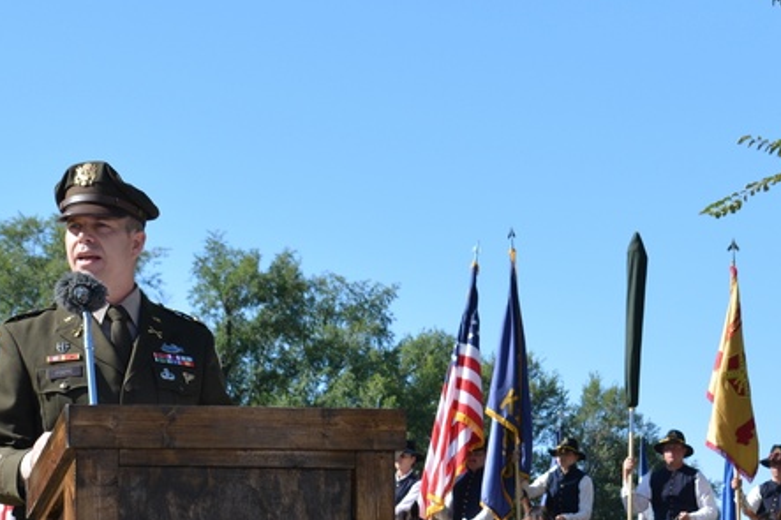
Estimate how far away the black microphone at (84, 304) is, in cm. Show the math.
Edge pixels: (59, 278), (98, 403)
Real size across the view: about 33.4 cm
Size in pixels = sqrt((98 - 59)^2 + (403 - 278)^2) = 131 px
Focal length: about 1790 px
Depth = focal length * real size / size in pixels = 1790 * 33.4 / 131 = 456.4 cm
